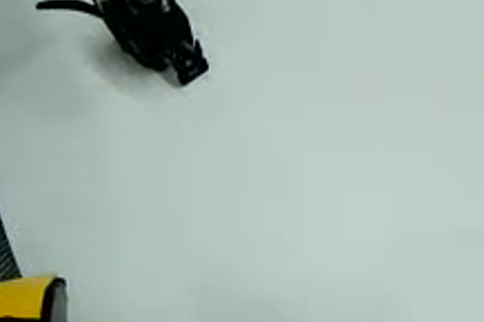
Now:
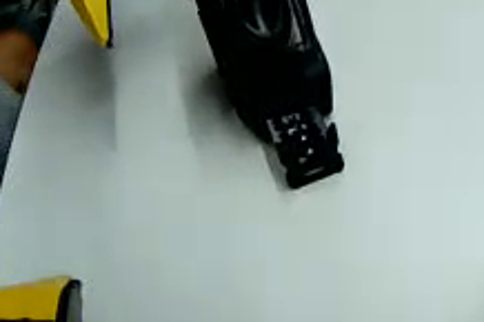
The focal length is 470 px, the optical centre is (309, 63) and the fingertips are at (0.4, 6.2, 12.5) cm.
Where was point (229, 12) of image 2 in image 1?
out of view
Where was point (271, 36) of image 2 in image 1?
[154, 3]
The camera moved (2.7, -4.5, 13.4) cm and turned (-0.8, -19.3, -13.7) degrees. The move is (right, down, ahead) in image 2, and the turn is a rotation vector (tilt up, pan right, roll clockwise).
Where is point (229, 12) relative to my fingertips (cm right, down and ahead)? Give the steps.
Match in image 1: out of view, so can't triangulate
Depth by eye ~ 19.1 cm
Right of the camera = (x - centre x) * depth / focal length = (229 - 309) * 19.1 / 470 = -3.3 cm
Down from the camera = (y - centre y) * depth / focal length = (12 - 63) * 19.1 / 470 = -2.1 cm
Offset = (right, down, depth) - fingertips = (-3.3, -2.1, 19.1) - (0.4, 6.2, 12.5) = (-3.7, -8.3, 6.6) cm
Between the fingers? no
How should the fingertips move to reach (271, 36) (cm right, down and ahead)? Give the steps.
Match in image 1: (154, 3)
Lens distortion: too large to triangulate
Depth by eye ~ 18.8 cm
Right of the camera = (x - centre x) * depth / focal length = (271 - 309) * 18.8 / 470 = -1.5 cm
Down from the camera = (y - centre y) * depth / focal length = (36 - 63) * 18.8 / 470 = -1.1 cm
Offset = (right, down, depth) - fingertips = (-1.5, -1.1, 18.8) - (0.4, 6.2, 12.5) = (-1.9, -7.3, 6.3) cm
Between the fingers? no
